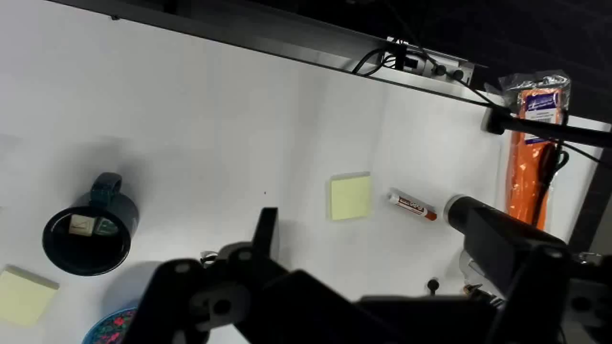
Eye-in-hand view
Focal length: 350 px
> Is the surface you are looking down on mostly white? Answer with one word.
Yes
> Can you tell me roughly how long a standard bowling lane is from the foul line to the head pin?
About 18 metres (60 feet)
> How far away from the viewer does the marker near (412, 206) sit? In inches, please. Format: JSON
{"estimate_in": 27.1}
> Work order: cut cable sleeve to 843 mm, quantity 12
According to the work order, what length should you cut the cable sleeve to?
843 mm
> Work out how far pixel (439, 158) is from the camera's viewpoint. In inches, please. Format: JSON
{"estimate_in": 27.0}
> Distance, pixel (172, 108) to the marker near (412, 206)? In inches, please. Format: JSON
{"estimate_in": 18.5}
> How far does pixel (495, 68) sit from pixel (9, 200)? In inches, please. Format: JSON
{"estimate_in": 70.9}
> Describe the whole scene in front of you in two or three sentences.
A white work surface is seen from above, with a dark mug, pale yellow sticky notes, a marker and an orange item in clear plastic packaging spread across it. Black gripper parts fill much of the lower edge, and a patterned round object is partly visible at the lower left. Black cables and a dark area lie beyond the table's edge at the top.
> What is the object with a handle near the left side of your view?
A dark mug
